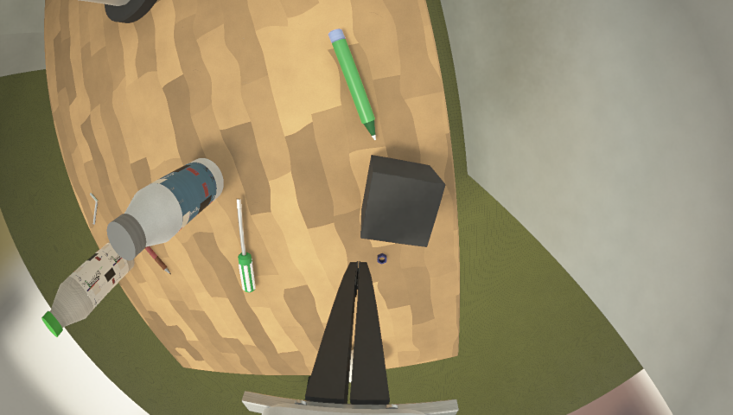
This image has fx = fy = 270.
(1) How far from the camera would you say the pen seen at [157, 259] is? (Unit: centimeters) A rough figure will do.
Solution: 28
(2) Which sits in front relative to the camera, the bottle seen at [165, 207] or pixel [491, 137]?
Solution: bottle seen at [165, 207]
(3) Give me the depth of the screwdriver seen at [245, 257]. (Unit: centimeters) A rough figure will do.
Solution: 27
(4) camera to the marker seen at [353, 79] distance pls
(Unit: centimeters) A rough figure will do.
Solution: 20
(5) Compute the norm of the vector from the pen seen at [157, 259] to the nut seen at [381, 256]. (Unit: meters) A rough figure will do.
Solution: 0.29
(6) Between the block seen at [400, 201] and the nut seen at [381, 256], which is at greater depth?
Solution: nut
